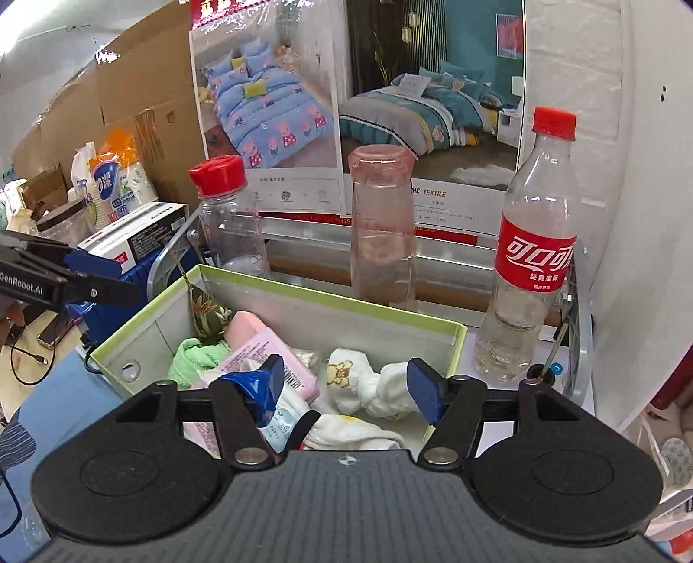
1. Range to the spot at (200, 91)?
(A) 16.6 cm
(B) 7.8 cm
(C) 35.3 cm
C
2. The spot at (227, 350) — depth?
(A) 82.4 cm
(B) 29.7 cm
(C) 49.5 cm
(D) 17.8 cm
B
3. How far back from the lens is the spot at (572, 358)?
(A) 73.7 cm
(B) 36.9 cm
(C) 18.5 cm
C
4. The spot at (187, 346) and the spot at (250, 141): which of them is farther from the lens?
(A) the spot at (187, 346)
(B) the spot at (250, 141)
B
5. depth from camera for the spot at (367, 376)
(A) 50.7 cm
(B) 24.9 cm
(C) 103.3 cm
B
6. How far off is the spot at (218, 27) from whoever took this picture?
(A) 43.7 cm
(B) 65.1 cm
(C) 19.7 cm
(D) 29.4 cm
D
